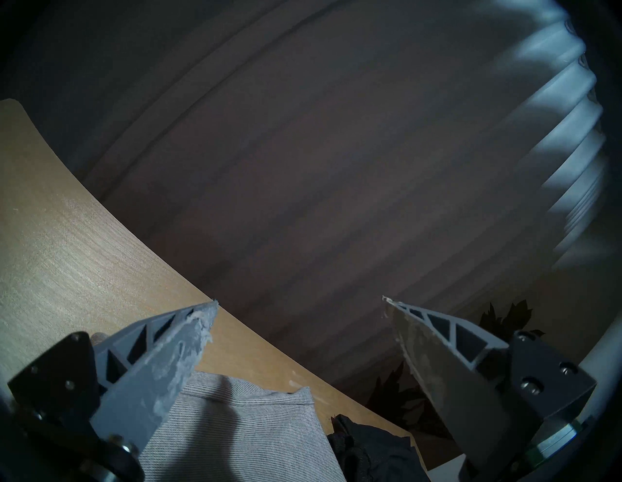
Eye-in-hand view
How much distance separates the camera from the grey pants at (242, 431), in inches?

5.2

quick check: point (198, 181) or point (430, 392) closer to cam?

point (430, 392)

Point (212, 27) — depth, in inches?

19.8

closest to cam between point (323, 359) and point (467, 100)?

point (467, 100)

